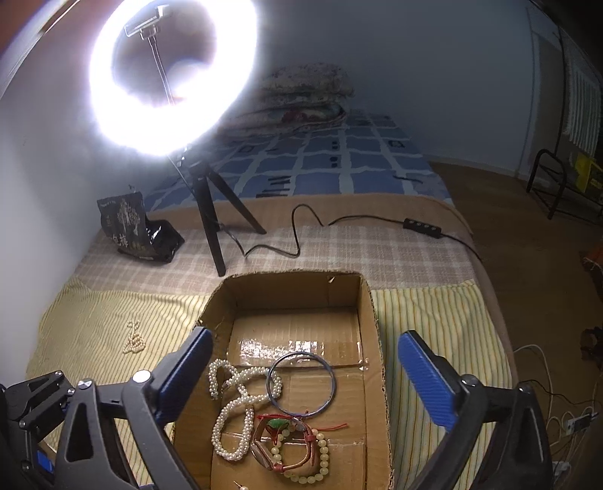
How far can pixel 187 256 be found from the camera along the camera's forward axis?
395 millimetres

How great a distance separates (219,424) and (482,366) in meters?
0.296

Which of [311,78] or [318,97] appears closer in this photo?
[311,78]

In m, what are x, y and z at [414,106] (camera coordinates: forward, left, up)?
(1.103, -0.705, 0.985)

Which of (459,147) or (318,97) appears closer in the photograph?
(318,97)

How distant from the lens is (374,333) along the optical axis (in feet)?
0.639

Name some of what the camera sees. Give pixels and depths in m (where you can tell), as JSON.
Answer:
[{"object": "bed", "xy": [339, 166], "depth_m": 0.614}, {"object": "striped cloth", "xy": [426, 320], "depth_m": 0.244}, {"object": "ring light", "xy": [173, 75]}]

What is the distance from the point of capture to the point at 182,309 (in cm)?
30.4

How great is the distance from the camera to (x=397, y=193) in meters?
0.459

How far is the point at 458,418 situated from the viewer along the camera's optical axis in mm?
48

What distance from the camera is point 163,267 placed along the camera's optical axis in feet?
1.260

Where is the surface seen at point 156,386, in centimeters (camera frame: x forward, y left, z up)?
(6.2, 5.3, -4.5)

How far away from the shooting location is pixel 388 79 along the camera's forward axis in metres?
1.005

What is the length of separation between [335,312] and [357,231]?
0.534 feet

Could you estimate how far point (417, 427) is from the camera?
0.165 meters

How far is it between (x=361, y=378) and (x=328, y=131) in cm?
96.1

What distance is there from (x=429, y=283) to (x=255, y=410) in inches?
10.61

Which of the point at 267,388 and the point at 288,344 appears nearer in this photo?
the point at 267,388
